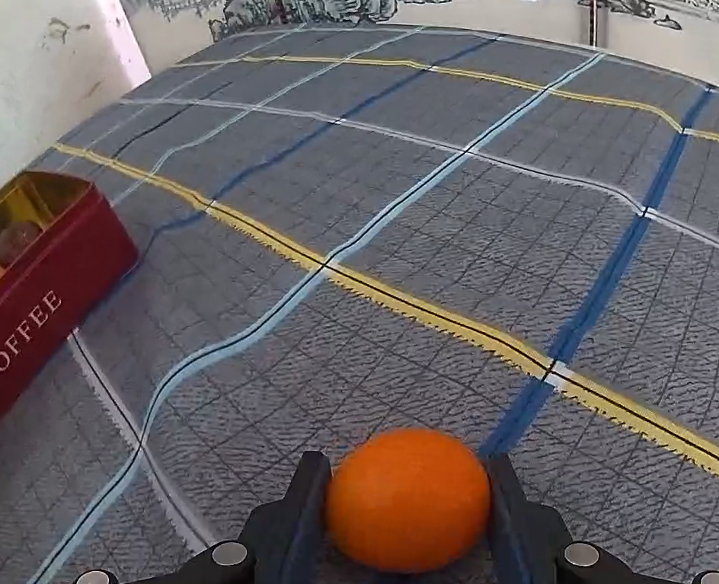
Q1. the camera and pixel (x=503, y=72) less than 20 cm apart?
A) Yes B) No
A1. B

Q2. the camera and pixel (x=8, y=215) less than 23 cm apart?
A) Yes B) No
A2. B

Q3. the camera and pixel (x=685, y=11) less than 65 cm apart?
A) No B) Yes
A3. B

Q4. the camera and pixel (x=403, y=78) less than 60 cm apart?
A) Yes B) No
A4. A

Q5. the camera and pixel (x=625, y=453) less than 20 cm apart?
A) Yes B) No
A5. A

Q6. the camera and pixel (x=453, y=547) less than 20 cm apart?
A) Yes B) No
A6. A

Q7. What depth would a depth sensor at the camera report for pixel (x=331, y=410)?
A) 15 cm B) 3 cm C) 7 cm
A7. A

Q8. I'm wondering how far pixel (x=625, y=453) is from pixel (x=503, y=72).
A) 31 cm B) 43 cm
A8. A

